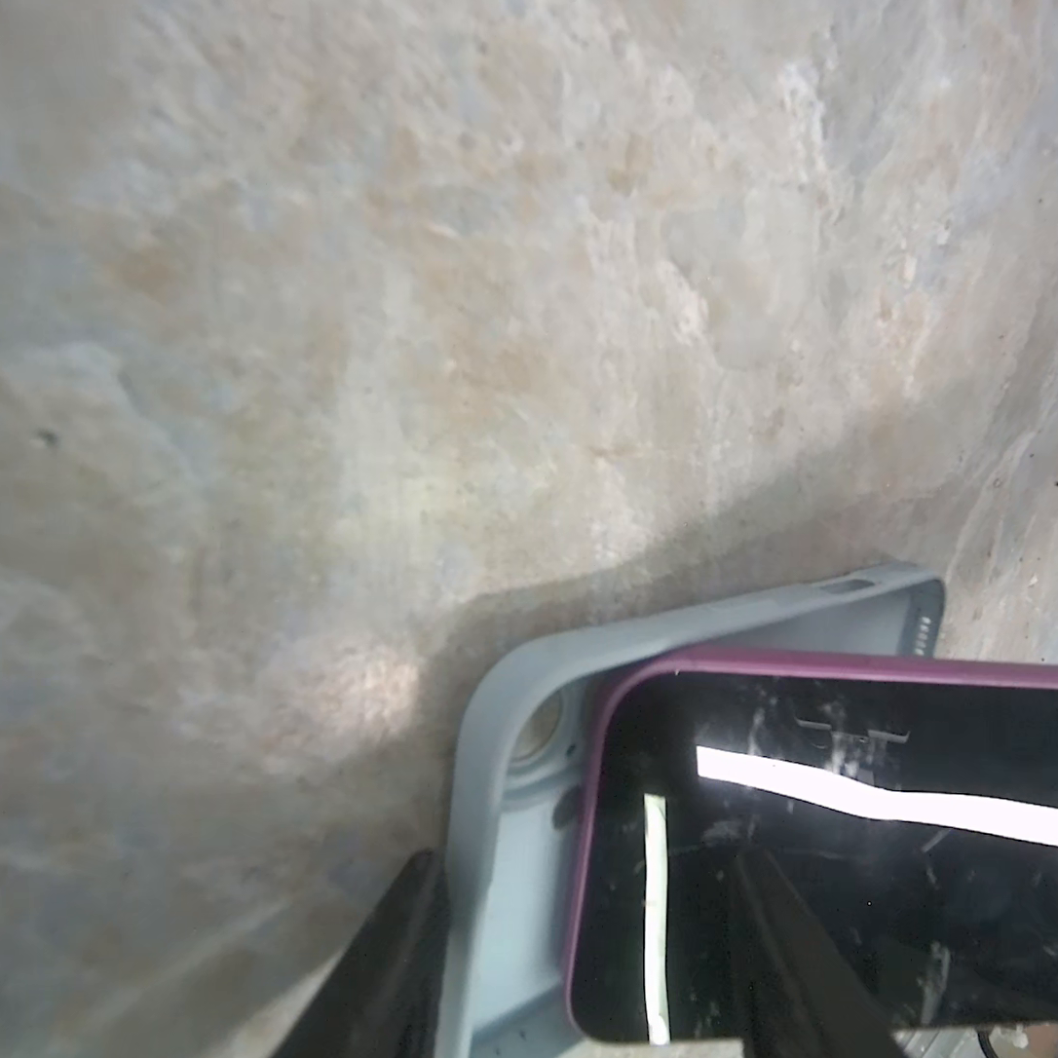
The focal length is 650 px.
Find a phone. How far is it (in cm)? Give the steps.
Pixel: (966, 805)
Edge pixels: (937, 1026), (956, 662)
Size in pixels = sqrt((956 - 937)^2 + (1026 - 662)^2) = 364 px
Actual size: about 7.1 cm
Depth = focal length * actual size / size in pixels = 650 * 7.1 / 364 = 12.7 cm
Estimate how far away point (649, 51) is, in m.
0.093
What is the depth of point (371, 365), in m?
0.078
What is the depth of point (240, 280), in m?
0.068
